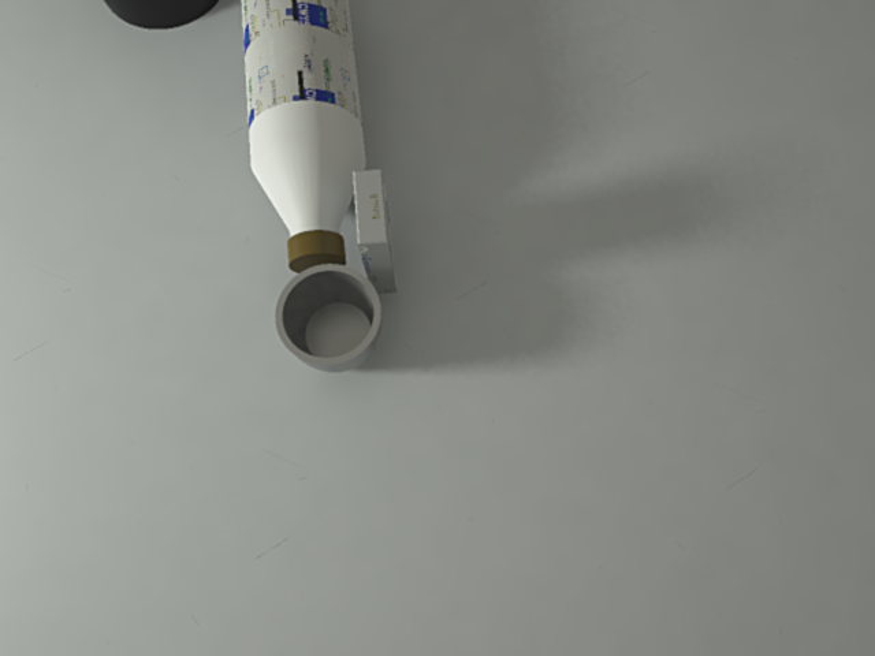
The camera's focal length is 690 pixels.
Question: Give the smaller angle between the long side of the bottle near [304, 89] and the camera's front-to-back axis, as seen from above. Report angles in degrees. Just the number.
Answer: 7

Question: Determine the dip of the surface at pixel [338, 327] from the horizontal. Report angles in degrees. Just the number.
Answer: 0

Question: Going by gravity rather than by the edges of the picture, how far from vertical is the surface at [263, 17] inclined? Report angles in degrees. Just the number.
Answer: 62

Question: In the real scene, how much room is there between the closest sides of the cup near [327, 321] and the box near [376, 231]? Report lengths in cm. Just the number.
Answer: 0.4

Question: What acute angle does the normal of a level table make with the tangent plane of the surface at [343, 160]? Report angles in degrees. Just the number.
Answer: 34

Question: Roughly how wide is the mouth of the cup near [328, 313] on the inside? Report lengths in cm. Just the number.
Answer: 4.5

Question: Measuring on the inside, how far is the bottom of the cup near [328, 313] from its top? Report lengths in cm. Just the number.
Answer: 3.6

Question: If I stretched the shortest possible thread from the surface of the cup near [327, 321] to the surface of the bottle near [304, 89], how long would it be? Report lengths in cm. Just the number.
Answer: 0.6

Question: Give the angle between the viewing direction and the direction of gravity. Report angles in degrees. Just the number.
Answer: 16

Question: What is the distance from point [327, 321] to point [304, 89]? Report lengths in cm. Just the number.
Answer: 12.2

